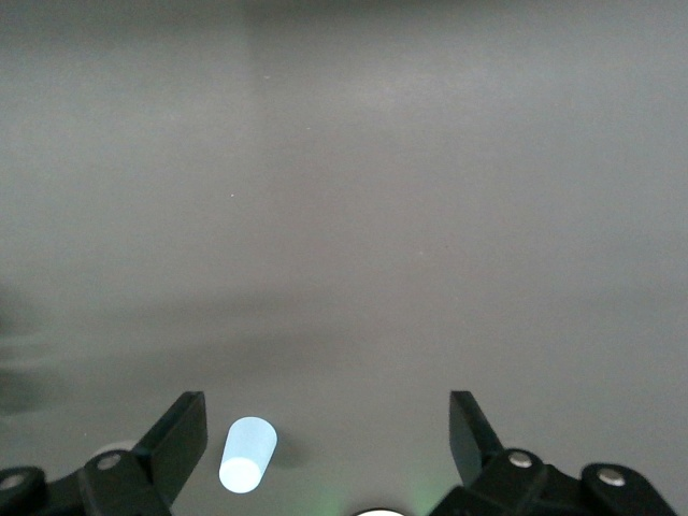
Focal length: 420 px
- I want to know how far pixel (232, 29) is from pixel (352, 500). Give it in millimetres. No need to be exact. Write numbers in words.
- seven hundred nineteen millimetres
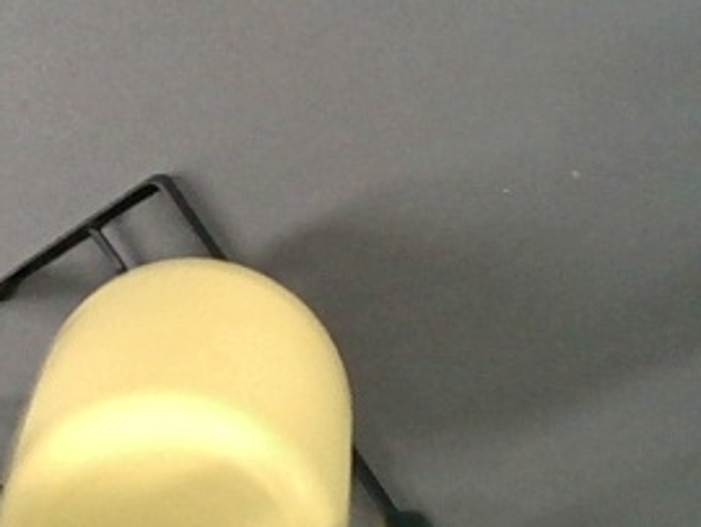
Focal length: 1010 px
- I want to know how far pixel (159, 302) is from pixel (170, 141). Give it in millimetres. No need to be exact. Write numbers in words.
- one hundred seven millimetres
